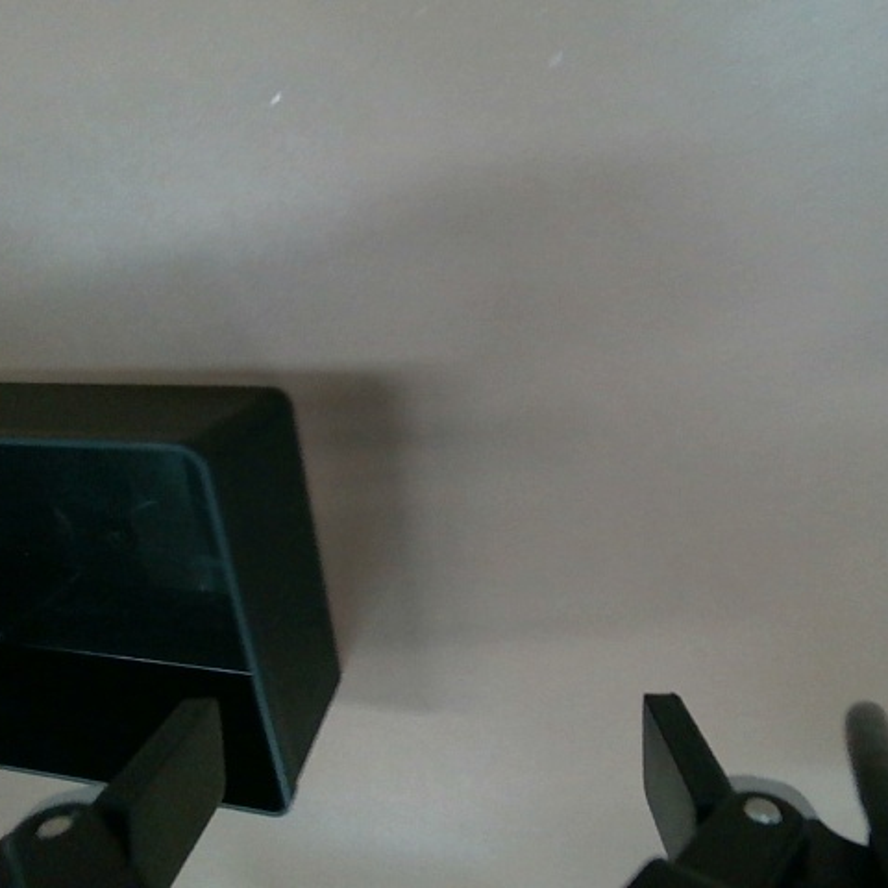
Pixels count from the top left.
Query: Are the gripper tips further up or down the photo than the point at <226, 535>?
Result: down
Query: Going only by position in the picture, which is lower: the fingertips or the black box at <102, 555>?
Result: the fingertips
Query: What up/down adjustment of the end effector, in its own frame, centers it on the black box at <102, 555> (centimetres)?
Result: down by 4.4 centimetres
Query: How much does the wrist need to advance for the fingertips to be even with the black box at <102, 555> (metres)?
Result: approximately 0.293 metres
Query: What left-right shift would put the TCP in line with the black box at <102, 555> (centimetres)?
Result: left by 22.9 centimetres
